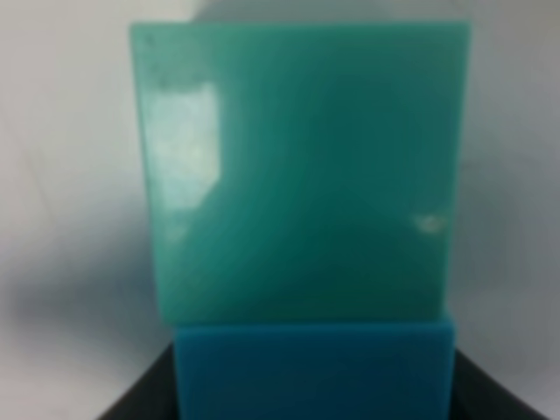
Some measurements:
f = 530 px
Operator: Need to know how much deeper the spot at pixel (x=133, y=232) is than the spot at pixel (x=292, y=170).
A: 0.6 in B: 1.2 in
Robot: B
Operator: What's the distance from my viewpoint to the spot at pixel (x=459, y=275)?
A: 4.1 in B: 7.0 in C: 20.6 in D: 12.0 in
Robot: A
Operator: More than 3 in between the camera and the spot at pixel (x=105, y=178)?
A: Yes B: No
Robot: A
